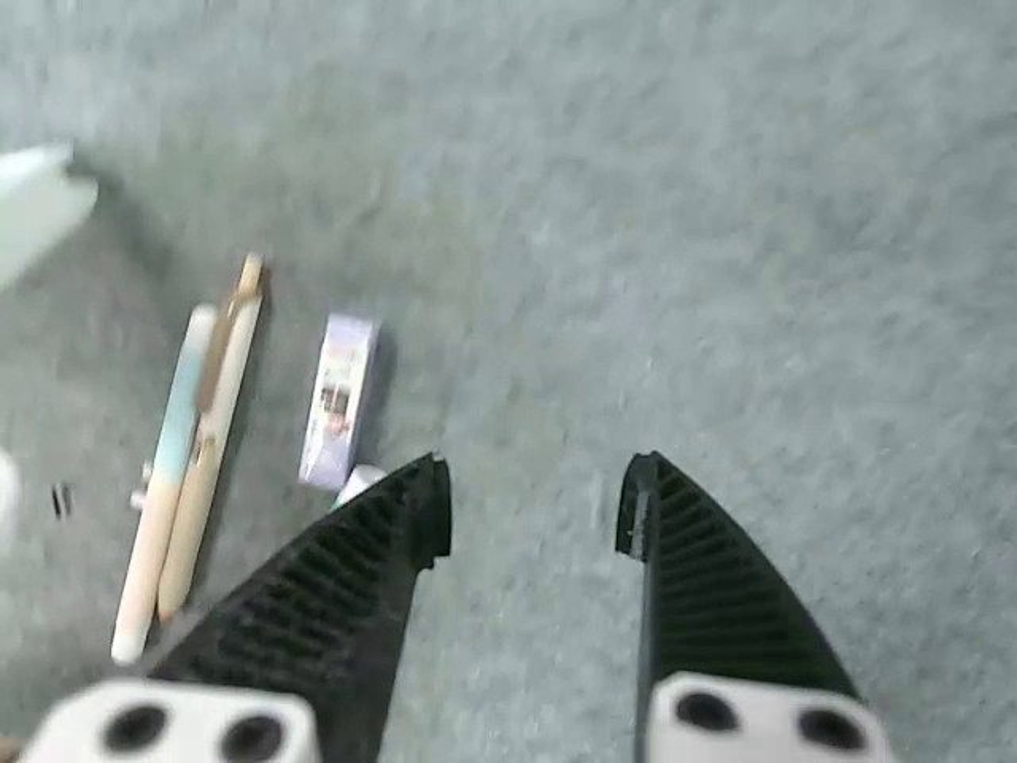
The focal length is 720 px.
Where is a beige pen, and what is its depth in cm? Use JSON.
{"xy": [239, 317], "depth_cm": 25.1}
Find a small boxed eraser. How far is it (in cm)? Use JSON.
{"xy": [351, 337], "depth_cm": 24.3}
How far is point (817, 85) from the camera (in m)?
0.238
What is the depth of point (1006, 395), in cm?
25.1
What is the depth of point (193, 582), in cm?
27.6
